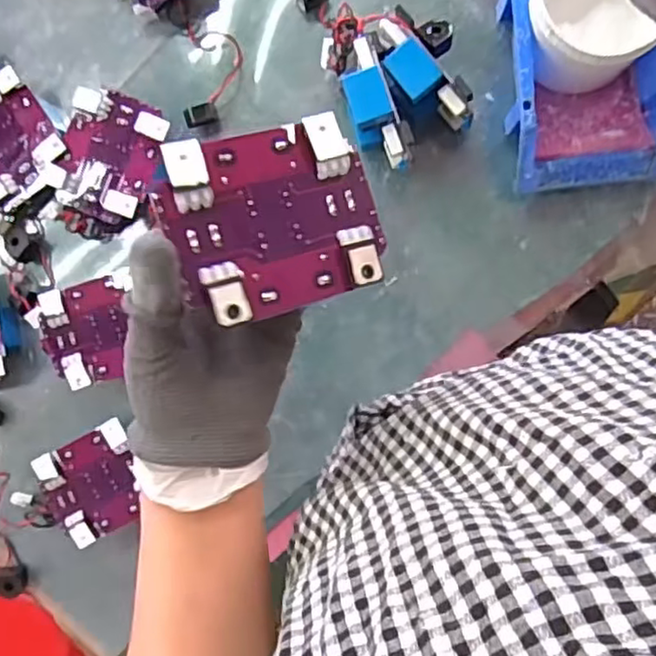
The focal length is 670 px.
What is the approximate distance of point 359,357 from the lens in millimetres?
557

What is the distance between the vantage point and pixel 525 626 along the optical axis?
0.180 m

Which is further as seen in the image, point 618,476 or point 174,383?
point 174,383

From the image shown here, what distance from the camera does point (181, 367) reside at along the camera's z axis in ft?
1.000

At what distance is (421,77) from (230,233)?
0.251 m

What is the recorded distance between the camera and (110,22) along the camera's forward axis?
0.569 meters

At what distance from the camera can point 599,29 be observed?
1.549ft

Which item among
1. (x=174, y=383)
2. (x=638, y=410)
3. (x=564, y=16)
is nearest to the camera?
(x=638, y=410)

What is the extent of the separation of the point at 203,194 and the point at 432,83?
0.835 feet

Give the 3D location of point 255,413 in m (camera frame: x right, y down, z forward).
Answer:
(-0.036, 0.042, 0.331)

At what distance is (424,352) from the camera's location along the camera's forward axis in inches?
21.75

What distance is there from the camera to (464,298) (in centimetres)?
55.5

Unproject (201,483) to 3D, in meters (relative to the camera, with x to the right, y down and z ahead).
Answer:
(-0.061, 0.075, 0.324)

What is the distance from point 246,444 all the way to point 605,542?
17.8 centimetres

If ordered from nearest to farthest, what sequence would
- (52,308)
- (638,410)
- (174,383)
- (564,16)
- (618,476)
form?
(618,476) → (638,410) → (174,383) → (564,16) → (52,308)

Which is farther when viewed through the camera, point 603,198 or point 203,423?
point 603,198

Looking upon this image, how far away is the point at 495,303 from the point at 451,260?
0.051 meters

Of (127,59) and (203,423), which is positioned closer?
(203,423)

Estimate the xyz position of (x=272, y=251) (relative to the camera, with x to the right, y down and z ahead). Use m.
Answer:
(-0.025, -0.035, 0.302)

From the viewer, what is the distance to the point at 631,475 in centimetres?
21.1

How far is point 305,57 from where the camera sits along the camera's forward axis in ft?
1.852

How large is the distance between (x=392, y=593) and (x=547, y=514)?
2.33 inches

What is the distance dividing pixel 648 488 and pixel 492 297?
36.2 cm
